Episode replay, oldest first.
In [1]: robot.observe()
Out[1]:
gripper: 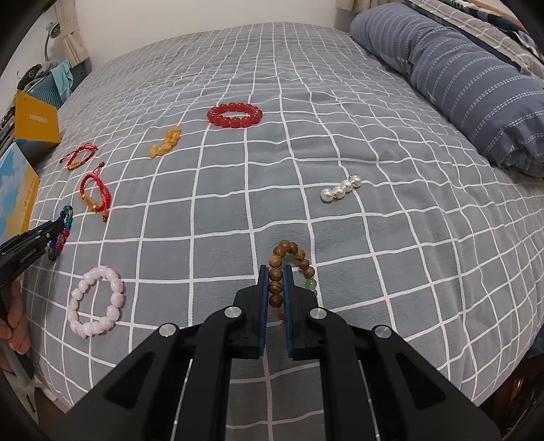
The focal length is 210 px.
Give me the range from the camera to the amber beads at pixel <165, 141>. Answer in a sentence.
The amber beads at pixel <165, 141> have a depth from the camera of 0.223 metres.
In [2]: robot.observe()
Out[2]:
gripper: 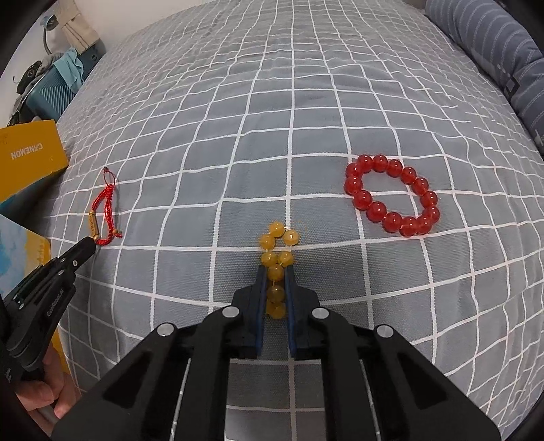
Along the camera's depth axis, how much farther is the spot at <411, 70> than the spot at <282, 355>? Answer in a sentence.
The front-to-back separation from the spot at <282, 355> back to the spot at <411, 70> is 0.119 metres.
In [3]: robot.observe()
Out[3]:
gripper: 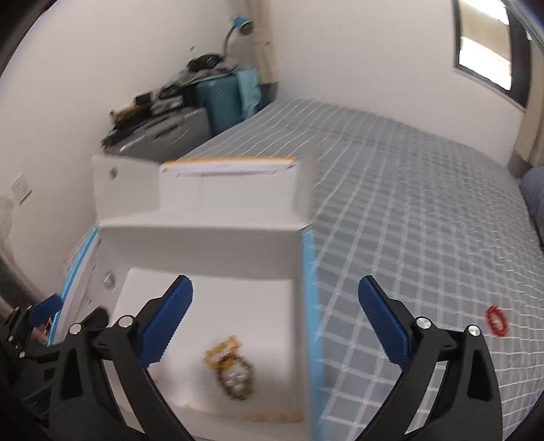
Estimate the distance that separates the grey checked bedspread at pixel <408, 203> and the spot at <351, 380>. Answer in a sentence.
Going straight from the grey checked bedspread at pixel <408, 203> to the spot at <351, 380> covers 0.465 metres.
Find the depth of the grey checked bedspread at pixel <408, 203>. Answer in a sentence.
Looking through the camera, the grey checked bedspread at pixel <408, 203> is about 0.491 metres away.
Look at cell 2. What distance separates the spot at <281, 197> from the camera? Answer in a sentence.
The range from the camera to the spot at <281, 197> is 0.152 metres.
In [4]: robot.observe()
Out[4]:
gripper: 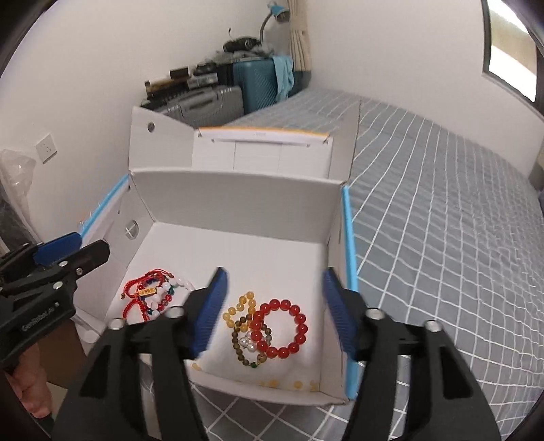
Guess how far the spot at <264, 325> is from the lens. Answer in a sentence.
From the viewpoint of this photo, the spot at <264, 325> is 0.237 metres away.
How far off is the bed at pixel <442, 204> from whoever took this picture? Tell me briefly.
The bed at pixel <442, 204> sits 0.428 metres from the camera.
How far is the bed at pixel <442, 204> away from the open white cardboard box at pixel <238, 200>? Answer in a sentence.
In the real scene, the bed at pixel <442, 204> and the open white cardboard box at pixel <238, 200> are separated by 0.512 metres, point to point.
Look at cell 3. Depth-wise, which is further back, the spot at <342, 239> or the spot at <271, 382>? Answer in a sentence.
For the spot at <342, 239> versus the spot at <271, 382>, the deeper object is the spot at <342, 239>.
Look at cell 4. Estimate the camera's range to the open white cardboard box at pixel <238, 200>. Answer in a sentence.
The camera sees the open white cardboard box at pixel <238, 200> at a depth of 0.294 metres.
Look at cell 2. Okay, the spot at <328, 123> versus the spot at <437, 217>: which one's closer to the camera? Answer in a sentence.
Of the spot at <328, 123> and the spot at <437, 217>, nearest the camera position is the spot at <437, 217>.
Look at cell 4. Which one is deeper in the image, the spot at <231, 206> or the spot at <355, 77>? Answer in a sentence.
Of the spot at <355, 77> and the spot at <231, 206>, the one farther from the camera is the spot at <355, 77>.
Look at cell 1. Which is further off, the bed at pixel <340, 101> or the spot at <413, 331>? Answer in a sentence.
Between the bed at pixel <340, 101> and the spot at <413, 331>, the greater distance from the camera belongs to the bed at pixel <340, 101>.
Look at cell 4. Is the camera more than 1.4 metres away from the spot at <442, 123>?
No.
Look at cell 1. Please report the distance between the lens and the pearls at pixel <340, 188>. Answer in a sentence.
The range from the camera to the pearls at pixel <340, 188> is 0.180 metres.
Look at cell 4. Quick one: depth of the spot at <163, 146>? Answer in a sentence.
The range from the camera to the spot at <163, 146> is 0.368 metres.
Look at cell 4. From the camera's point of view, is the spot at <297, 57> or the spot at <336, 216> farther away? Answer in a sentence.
For the spot at <336, 216> versus the spot at <297, 57>, the deeper object is the spot at <297, 57>.
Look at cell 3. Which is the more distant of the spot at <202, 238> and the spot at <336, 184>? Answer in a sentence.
In terms of distance to the camera, between the spot at <202, 238> and the spot at <336, 184> the larger belongs to the spot at <336, 184>.
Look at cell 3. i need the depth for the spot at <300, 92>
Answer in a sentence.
From the lens, the spot at <300, 92> is about 1.052 metres away.
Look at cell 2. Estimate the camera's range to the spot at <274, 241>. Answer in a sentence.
The estimated depth of the spot at <274, 241> from the camera is 0.138 metres.
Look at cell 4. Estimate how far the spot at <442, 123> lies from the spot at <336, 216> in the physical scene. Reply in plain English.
Straight-line distance, the spot at <336, 216> to the spot at <442, 123>: 1.037 metres.
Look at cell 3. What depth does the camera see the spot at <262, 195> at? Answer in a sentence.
The distance from the camera to the spot at <262, 195> is 0.472 metres.
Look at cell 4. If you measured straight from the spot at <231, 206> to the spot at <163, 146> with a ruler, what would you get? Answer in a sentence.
The distance separating the spot at <231, 206> and the spot at <163, 146> is roughly 0.222 metres.
